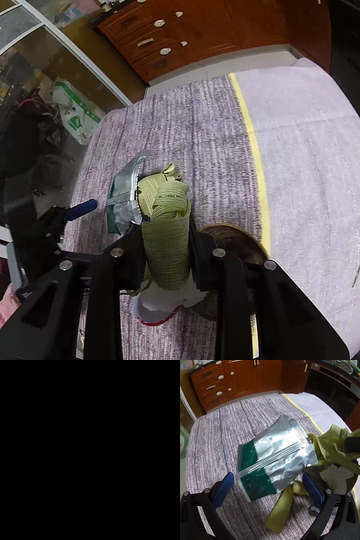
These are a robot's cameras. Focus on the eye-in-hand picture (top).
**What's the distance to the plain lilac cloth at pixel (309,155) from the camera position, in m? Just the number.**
0.170

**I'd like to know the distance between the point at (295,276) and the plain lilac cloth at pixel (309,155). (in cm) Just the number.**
14.5

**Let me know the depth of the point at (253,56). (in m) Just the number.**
0.944

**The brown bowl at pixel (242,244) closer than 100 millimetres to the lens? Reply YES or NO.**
NO

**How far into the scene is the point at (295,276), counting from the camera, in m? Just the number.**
0.129

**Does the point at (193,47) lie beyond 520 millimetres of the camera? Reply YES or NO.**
YES

